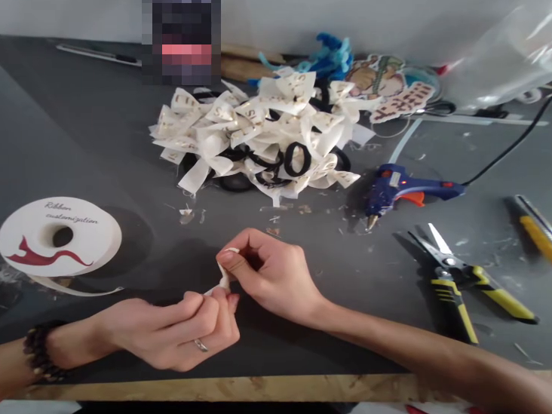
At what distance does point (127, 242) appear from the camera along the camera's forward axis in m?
0.249

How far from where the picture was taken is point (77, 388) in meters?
0.173

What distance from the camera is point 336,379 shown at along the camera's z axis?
0.254 meters

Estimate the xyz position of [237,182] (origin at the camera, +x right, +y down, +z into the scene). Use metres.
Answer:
(-0.053, -0.042, 0.322)

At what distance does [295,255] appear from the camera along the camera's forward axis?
0.227m

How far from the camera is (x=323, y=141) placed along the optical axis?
1.041ft

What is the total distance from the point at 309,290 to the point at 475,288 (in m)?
0.260

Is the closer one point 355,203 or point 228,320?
point 228,320

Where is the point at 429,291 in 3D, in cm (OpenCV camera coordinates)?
(19.2, 14.5, 33.8)

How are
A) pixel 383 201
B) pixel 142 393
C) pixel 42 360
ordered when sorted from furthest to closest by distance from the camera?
pixel 383 201
pixel 142 393
pixel 42 360

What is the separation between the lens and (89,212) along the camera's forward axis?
8.90 inches

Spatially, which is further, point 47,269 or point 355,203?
point 355,203

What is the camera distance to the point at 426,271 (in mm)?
347

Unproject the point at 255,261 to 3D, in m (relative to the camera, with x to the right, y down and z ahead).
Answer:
(-0.021, 0.077, 0.248)

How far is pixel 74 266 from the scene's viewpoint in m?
0.198

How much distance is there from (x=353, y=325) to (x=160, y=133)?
345 millimetres

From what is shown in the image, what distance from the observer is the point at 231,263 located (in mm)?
217

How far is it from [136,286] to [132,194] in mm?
149

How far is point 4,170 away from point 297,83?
0.355 metres

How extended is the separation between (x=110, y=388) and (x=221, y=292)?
0.193 meters

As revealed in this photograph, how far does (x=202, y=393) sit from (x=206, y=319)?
16.6 centimetres

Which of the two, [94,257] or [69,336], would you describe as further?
[94,257]

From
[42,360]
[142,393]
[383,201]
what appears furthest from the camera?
[383,201]
